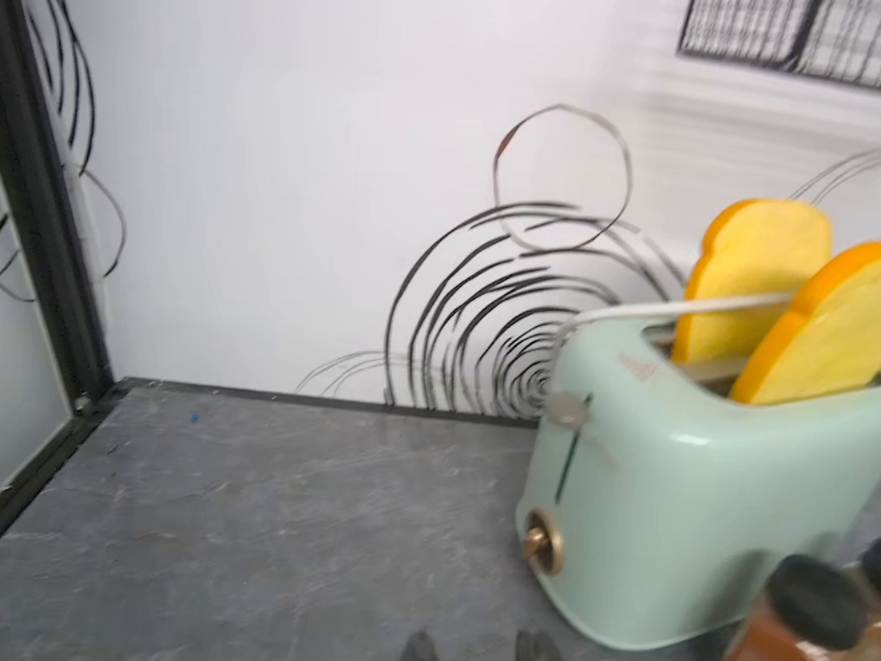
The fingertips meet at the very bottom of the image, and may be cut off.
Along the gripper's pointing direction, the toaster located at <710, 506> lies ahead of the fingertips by 14.4 centimetres.
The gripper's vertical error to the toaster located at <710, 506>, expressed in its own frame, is 9.9 centimetres down.
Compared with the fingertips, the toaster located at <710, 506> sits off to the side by 11.7 centimetres to the right.
